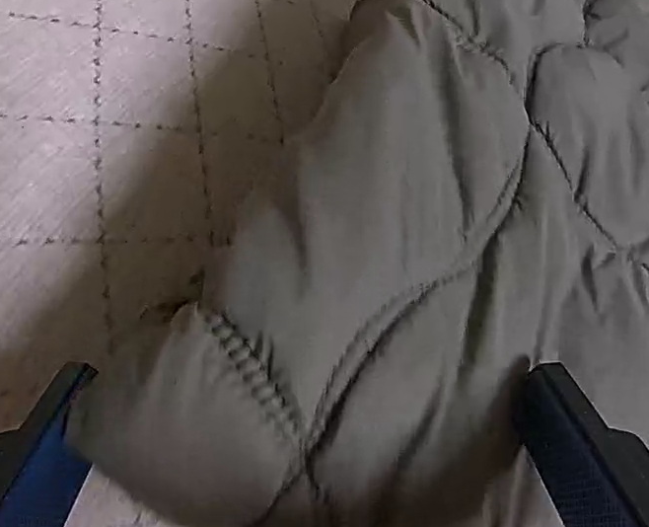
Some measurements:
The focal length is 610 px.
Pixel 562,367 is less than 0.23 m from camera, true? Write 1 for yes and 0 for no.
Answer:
1
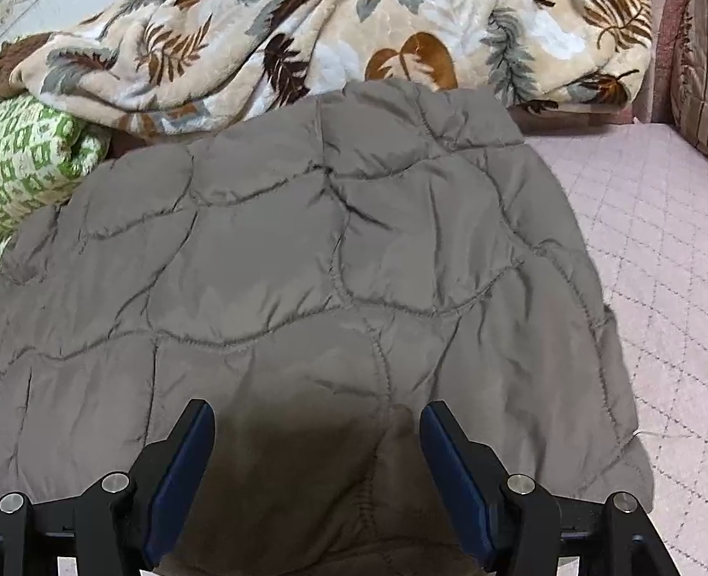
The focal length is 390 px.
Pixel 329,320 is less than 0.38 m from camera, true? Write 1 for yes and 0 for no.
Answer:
1
